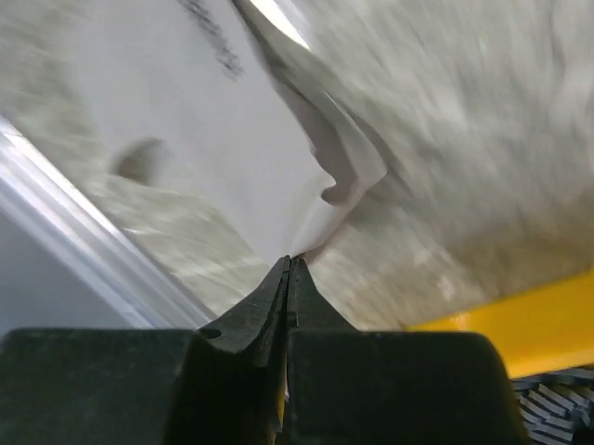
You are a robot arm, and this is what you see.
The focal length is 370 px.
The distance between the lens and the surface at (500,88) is 17 cm.
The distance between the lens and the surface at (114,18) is 21 cm.
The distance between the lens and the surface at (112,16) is 21 cm.
